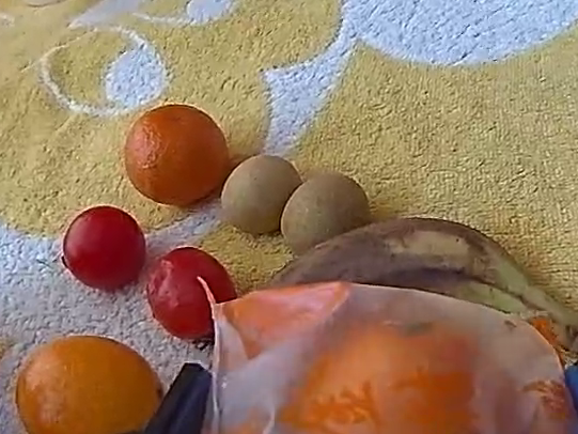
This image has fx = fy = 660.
Tell me if the tangerine near (x=177, y=160) is wider than 2 centimeters.
=> yes
